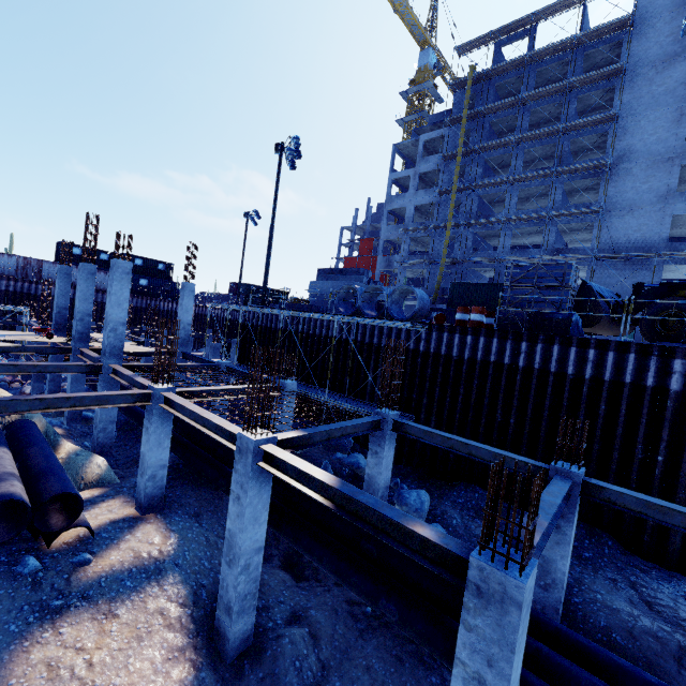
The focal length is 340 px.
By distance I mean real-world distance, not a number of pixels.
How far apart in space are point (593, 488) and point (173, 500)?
12.1m

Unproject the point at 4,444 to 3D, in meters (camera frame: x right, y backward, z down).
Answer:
(-9.91, -10.05, 2.97)

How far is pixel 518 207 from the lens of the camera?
40688 mm

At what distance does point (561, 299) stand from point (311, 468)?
36.8 feet

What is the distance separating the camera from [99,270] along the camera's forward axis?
3950 cm

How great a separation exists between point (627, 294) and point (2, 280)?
5601 centimetres

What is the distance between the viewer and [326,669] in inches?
287

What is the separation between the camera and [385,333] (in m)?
16.3

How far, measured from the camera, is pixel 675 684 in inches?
275

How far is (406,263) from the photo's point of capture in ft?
139

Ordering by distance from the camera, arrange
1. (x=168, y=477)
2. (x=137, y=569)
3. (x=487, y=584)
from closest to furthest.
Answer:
(x=487, y=584)
(x=137, y=569)
(x=168, y=477)

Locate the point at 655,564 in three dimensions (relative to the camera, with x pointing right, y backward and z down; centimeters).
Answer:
(906, -995, 642)

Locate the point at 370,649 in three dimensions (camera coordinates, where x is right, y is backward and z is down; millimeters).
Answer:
(613, -7688, 6859)

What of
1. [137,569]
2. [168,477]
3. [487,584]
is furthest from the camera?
[168,477]

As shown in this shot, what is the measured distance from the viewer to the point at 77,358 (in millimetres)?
16828

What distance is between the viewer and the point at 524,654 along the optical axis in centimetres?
618

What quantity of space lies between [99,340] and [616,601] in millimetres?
24887

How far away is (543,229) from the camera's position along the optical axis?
110ft

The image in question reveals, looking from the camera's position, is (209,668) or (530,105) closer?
(209,668)

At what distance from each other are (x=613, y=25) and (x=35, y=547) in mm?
49609

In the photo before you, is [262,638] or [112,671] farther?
[262,638]

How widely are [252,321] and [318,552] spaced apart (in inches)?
683

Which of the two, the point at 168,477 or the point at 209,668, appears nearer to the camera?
the point at 209,668
